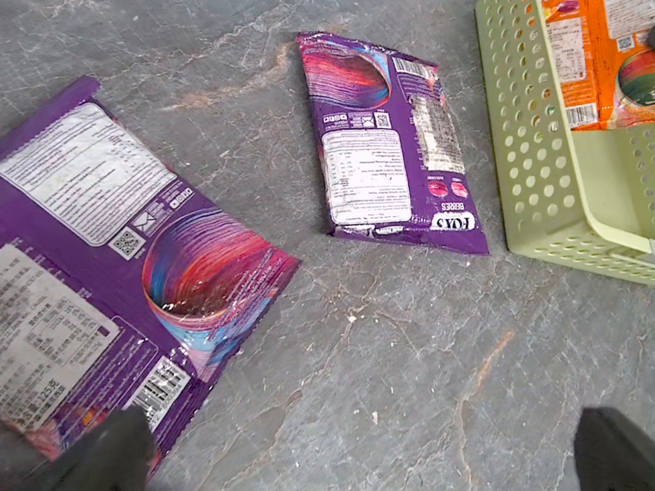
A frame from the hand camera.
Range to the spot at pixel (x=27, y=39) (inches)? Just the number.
10.2
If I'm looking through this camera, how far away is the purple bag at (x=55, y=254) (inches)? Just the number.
8.4
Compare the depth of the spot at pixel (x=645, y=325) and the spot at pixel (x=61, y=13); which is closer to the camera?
spot at pixel (x=61, y=13)
